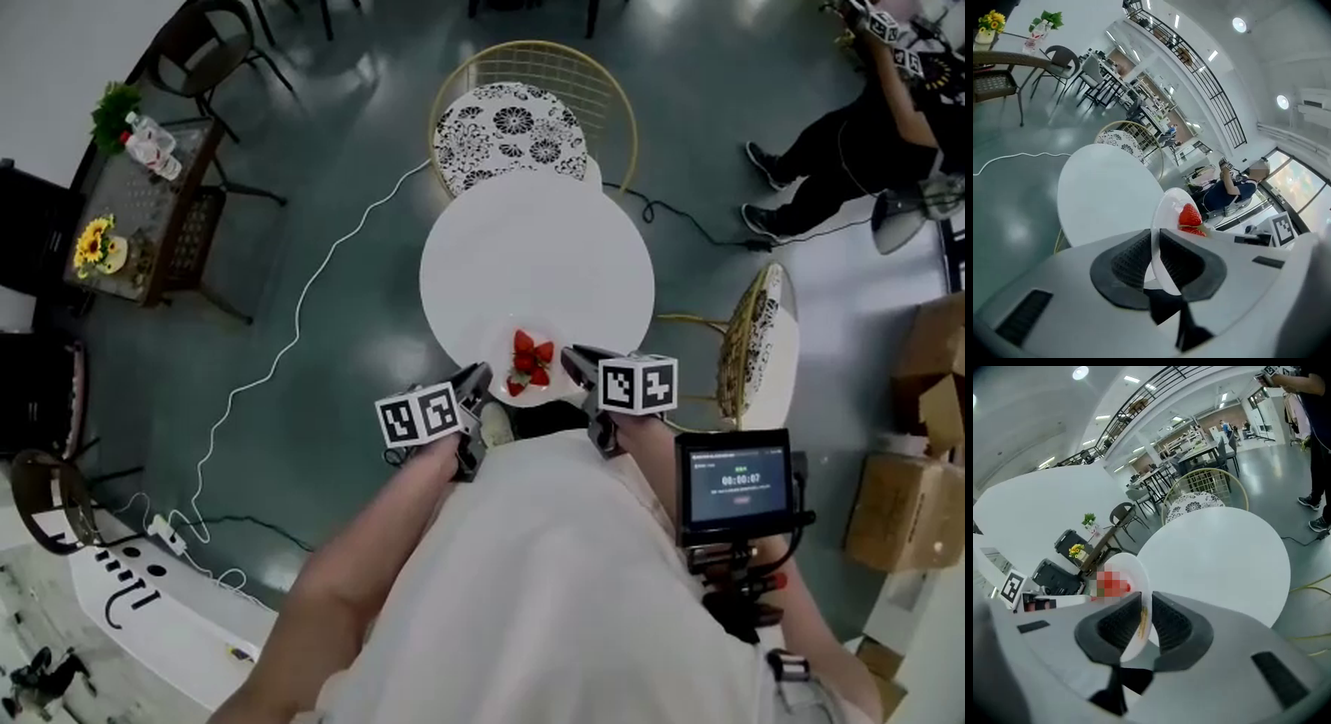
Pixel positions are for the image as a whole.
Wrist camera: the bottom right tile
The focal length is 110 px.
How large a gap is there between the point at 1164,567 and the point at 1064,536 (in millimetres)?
2288

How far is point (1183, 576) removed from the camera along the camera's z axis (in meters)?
0.284

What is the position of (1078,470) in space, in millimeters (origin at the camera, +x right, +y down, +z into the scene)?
(-2171, -2218, 2332)

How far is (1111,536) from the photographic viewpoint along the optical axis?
1.181 meters

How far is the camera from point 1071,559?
188.0cm

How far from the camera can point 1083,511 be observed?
2.439 metres

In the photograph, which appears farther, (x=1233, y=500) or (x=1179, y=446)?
(x=1179, y=446)

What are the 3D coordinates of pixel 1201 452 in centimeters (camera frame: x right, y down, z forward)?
(68.1, -125.1, 107.1)

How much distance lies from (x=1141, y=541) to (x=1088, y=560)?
109.0 cm

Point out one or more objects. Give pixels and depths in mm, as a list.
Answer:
- table (1219, 558): 256 mm
- plate (1127, 576): 137 mm

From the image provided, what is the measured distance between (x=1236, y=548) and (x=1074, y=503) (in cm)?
322.8

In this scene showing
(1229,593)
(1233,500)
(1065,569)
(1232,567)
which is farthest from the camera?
(1065,569)

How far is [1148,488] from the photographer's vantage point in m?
1.911

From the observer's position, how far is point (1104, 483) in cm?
291.5

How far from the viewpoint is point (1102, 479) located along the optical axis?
288.5 cm

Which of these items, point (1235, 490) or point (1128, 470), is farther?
point (1128, 470)

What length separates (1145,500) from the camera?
206.0cm

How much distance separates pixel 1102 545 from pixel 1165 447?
4548 mm
